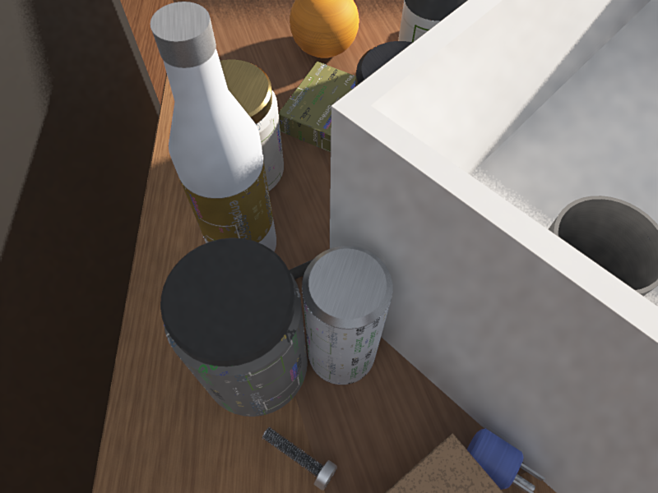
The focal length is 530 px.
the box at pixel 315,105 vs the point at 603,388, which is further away the box at pixel 315,105
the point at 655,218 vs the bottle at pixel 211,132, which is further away the point at 655,218
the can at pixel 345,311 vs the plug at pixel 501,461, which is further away the plug
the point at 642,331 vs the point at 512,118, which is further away the point at 512,118
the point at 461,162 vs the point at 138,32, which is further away the point at 138,32
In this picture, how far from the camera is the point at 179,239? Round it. approx. 47 cm
